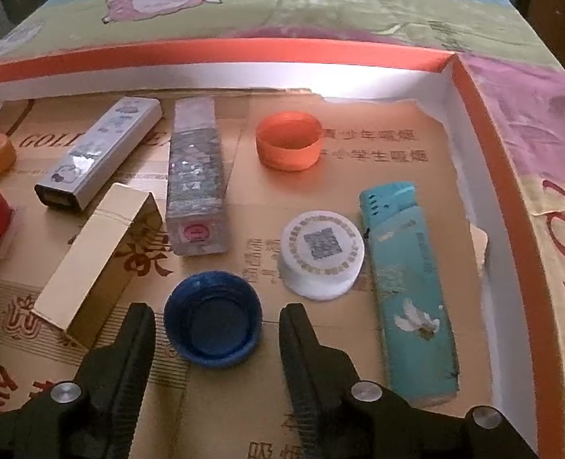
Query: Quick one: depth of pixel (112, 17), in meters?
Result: Its depth is about 0.309 m.
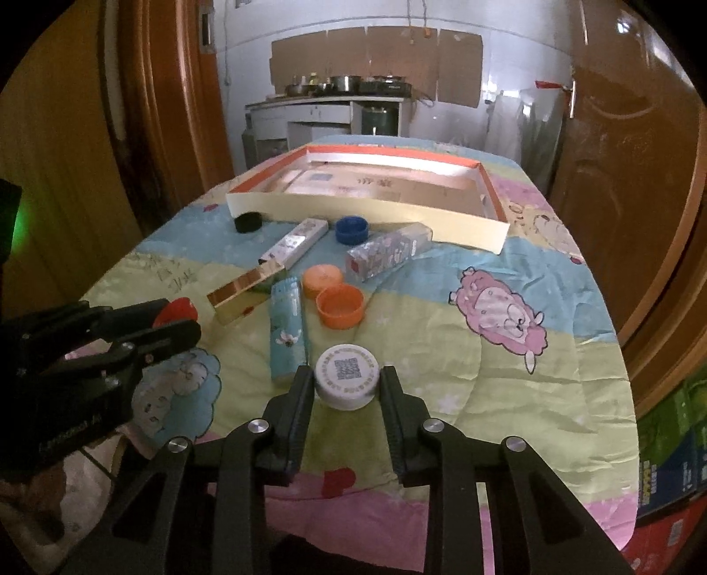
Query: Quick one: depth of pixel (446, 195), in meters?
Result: Its depth is about 0.308 m.
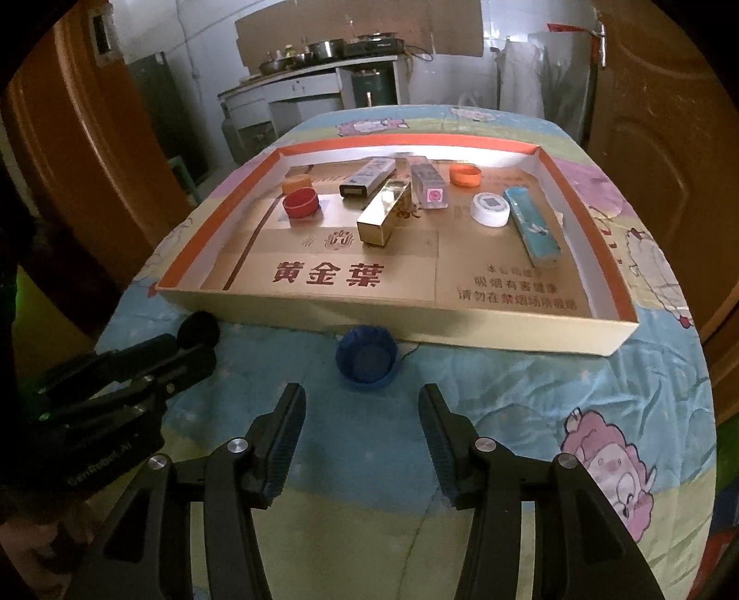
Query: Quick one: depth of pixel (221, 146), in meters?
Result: Its depth is about 2.120 m.
